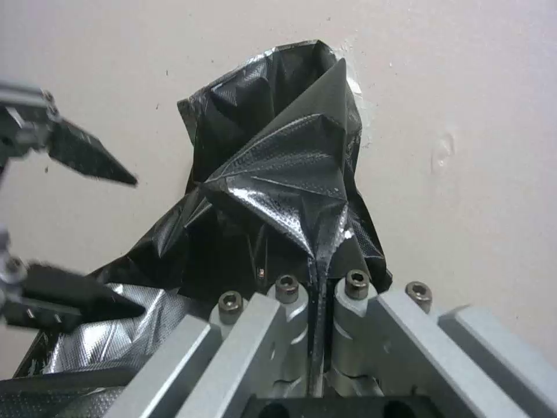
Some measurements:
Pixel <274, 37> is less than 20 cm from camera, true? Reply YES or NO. NO
